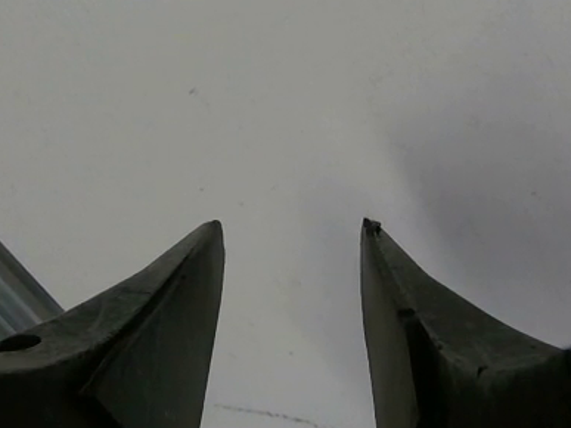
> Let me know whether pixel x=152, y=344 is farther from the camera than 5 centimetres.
Yes
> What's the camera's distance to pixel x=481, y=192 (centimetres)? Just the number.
24
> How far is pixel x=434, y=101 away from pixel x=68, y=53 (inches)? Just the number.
6
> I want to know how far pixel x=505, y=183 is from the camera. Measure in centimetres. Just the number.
23
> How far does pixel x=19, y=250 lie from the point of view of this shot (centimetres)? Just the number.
30
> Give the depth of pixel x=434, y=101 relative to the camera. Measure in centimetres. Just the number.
22
